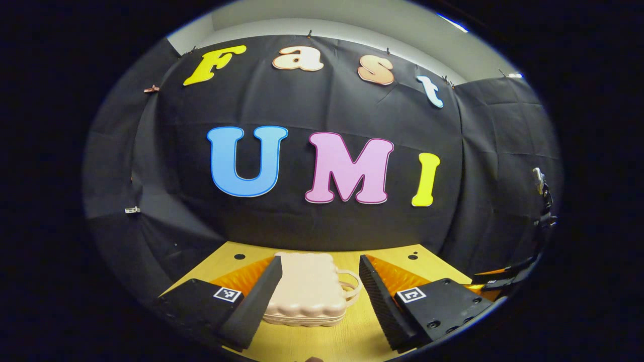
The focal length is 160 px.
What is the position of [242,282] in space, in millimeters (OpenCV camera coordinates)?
(-59, 79, 84)

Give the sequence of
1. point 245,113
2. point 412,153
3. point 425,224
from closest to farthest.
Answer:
point 245,113 → point 412,153 → point 425,224

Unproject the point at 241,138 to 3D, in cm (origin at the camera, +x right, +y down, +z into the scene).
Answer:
(-32.4, -20.3, 55.1)

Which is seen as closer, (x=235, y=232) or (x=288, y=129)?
(x=288, y=129)

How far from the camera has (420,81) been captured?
2.150 ft

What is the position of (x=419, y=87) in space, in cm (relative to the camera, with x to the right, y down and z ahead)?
(54.1, -63.5, 64.8)

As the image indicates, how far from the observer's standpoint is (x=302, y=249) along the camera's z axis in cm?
75.6

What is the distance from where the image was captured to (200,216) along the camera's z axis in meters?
0.624

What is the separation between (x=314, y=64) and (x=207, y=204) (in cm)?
89.0

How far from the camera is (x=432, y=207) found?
742mm

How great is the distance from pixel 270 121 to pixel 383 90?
543mm

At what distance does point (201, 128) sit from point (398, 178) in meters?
0.905

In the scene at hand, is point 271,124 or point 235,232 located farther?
point 235,232

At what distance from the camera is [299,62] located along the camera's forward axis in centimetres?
53.8

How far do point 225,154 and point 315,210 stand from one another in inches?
17.81

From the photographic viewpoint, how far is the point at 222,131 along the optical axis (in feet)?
1.728

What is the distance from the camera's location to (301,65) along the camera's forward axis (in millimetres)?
541

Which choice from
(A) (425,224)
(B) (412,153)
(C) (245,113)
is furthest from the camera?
(A) (425,224)

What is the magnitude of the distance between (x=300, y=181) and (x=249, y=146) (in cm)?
25.6

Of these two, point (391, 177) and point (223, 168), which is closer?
point (223, 168)

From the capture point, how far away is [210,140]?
52.4 centimetres

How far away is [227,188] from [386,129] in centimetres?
72.1

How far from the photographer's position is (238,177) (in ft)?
1.878
